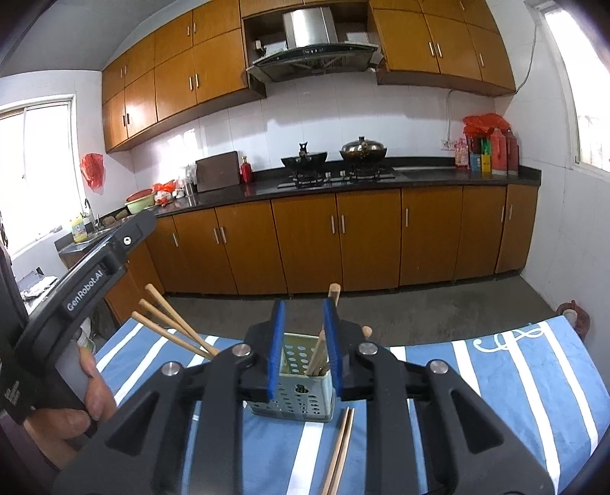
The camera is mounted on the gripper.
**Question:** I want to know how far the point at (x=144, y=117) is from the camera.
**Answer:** 1389 millimeters

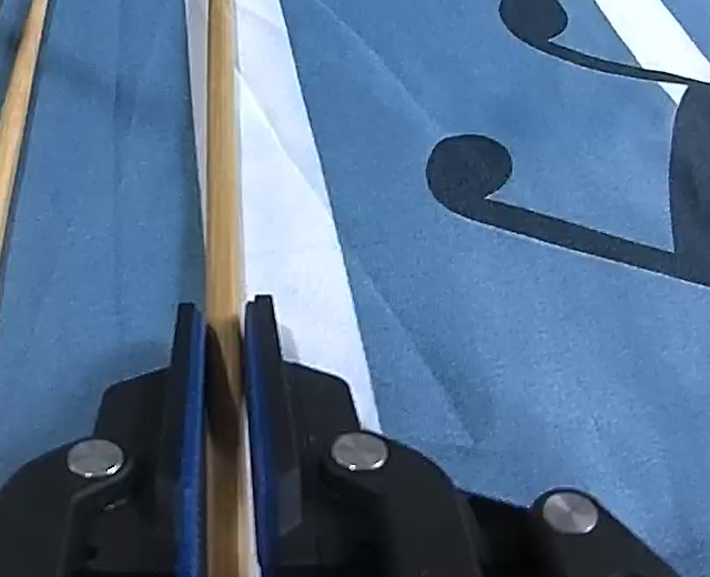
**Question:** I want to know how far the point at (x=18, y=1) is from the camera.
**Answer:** 183 millimeters

